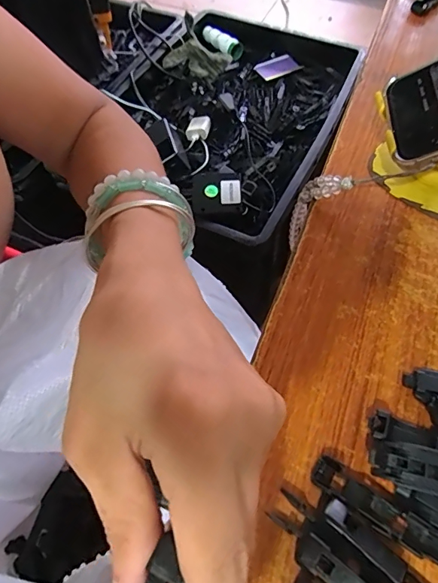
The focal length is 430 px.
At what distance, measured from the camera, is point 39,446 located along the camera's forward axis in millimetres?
346

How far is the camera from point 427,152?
0.25 m

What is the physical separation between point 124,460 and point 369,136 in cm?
30.2

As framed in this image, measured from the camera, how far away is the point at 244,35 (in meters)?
0.96

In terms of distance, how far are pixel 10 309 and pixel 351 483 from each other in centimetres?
22.1

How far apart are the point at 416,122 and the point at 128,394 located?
0.24 meters

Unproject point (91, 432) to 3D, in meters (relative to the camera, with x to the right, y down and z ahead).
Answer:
(-0.038, 0.043, 0.145)

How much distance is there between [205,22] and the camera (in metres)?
0.99

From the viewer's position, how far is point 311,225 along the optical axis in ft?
0.97

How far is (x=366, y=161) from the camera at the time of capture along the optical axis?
32.2 centimetres

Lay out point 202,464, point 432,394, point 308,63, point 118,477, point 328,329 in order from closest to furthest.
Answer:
1. point 202,464
2. point 118,477
3. point 432,394
4. point 328,329
5. point 308,63

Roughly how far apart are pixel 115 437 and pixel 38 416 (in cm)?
20.4

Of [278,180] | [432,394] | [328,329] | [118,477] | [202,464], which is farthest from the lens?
[278,180]

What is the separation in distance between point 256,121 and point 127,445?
81.3 centimetres

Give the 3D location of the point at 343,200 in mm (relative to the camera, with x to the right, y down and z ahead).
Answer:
(92, -67, 305)

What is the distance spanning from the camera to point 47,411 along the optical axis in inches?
12.96

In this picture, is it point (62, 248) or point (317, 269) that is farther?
point (62, 248)

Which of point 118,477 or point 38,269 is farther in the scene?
point 38,269

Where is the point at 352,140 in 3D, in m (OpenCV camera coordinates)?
(0.110, -0.124, 0.334)

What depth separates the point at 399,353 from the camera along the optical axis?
24.8 centimetres

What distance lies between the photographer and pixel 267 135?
0.82 meters

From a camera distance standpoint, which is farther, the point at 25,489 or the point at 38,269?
the point at 25,489

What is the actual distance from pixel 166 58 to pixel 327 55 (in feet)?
1.15
